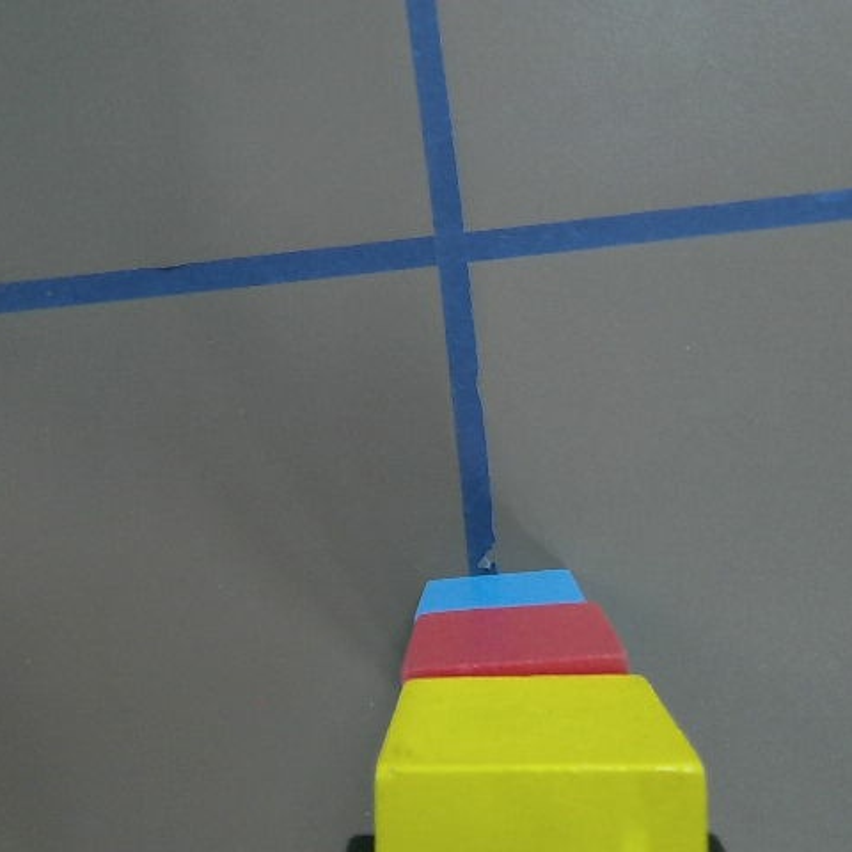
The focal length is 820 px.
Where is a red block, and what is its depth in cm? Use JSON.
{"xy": [554, 638], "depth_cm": 19.8}
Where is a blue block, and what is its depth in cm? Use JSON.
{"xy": [528, 586], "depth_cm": 25.3}
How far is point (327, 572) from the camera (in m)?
0.278
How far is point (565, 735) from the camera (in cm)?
14.3
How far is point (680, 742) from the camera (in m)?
0.139
